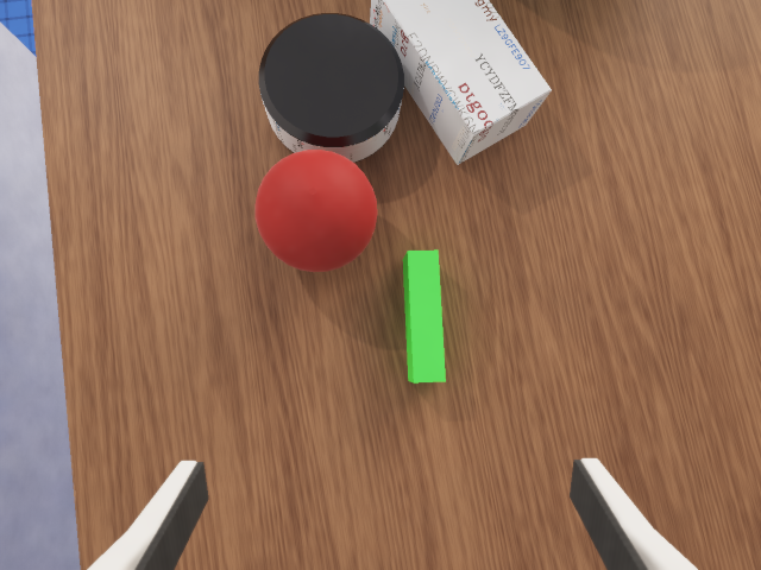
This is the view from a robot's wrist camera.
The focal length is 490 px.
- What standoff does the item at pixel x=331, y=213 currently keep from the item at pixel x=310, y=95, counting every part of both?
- 0.7 centimeters
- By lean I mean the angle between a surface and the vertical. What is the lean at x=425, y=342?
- 90°
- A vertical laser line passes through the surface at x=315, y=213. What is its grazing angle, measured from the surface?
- 70°
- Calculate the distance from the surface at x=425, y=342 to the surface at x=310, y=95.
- 15.5 centimeters
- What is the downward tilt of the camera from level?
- 80°
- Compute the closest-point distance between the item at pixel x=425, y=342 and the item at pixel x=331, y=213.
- 2.2 centimeters
